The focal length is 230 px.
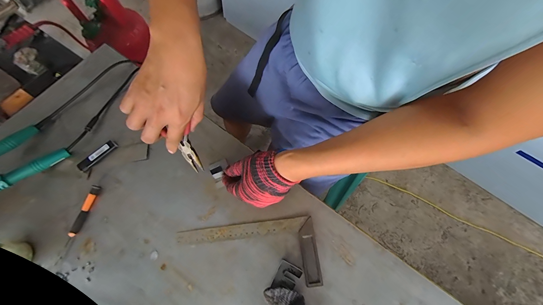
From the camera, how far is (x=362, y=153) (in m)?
0.303

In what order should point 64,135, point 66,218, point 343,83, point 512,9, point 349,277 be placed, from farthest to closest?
point 64,135
point 66,218
point 349,277
point 343,83
point 512,9

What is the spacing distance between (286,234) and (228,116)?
48.5 cm

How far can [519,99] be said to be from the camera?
0.200 meters

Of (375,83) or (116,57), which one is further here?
(116,57)

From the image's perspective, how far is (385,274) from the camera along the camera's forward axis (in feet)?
1.296

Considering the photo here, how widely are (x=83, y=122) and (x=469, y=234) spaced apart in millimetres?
1556

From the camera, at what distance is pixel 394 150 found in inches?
11.36

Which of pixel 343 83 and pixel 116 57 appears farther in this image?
pixel 116 57

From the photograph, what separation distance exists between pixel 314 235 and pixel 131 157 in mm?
400

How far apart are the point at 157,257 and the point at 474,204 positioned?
140.7 centimetres

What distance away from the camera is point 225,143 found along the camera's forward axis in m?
0.488

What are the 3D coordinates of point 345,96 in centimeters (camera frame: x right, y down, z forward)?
(11.4, -8.6, 35.6)

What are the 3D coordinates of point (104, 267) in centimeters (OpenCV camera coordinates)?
(-29.6, 20.4, 40.9)

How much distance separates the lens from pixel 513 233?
3.593 feet

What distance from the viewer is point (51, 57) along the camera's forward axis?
80.3 centimetres

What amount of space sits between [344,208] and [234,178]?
2.910 feet

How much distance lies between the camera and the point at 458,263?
1.059 metres

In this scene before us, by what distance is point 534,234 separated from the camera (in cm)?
109.3

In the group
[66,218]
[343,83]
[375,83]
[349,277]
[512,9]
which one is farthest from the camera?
[66,218]

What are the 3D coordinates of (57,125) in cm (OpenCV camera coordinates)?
(-47.7, -6.0, 51.6)

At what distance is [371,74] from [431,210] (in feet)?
3.739

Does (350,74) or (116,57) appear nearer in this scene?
(350,74)
